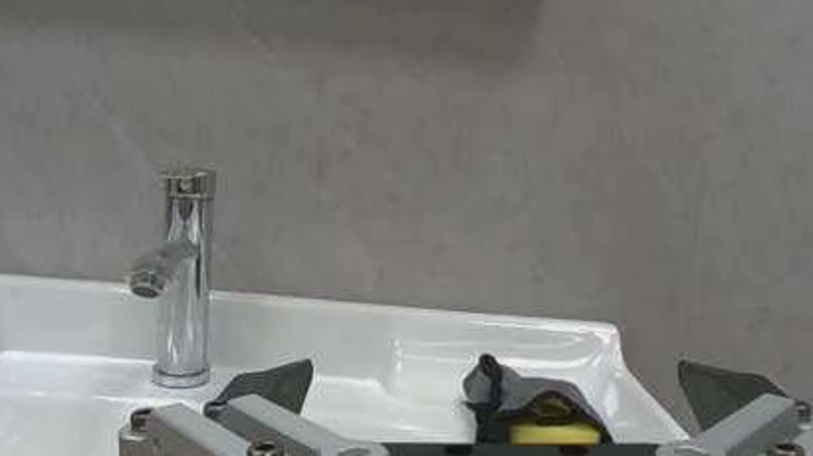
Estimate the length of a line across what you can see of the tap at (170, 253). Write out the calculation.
Physical span ≈ 19.2 cm
Edges: (166, 385), (173, 169)
Span in the image = sqrt((173 - 166)^2 + (385 - 169)^2) = 216 px
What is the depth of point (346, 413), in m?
0.67
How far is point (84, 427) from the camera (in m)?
0.63
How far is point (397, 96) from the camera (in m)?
0.75
